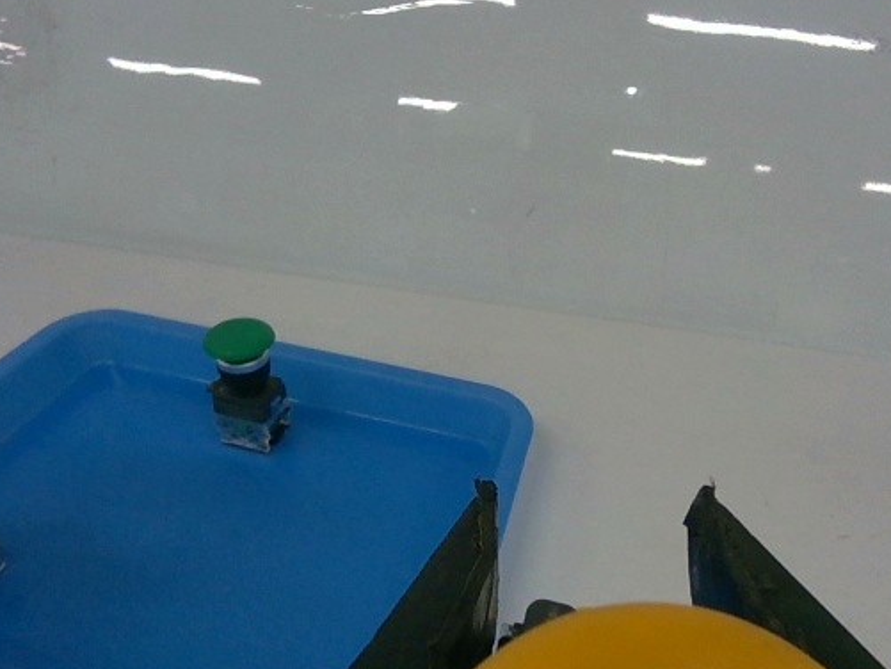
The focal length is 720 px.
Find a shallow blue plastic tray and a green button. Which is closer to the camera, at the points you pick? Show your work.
Shallow blue plastic tray: at (194, 586), depth ≈ 35.3 cm
Green button: at (240, 340), depth ≈ 39.4 cm
Depths: 35.3 < 39.4
Answer: shallow blue plastic tray
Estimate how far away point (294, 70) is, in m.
0.570
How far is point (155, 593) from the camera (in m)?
0.348
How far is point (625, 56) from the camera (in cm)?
54.5
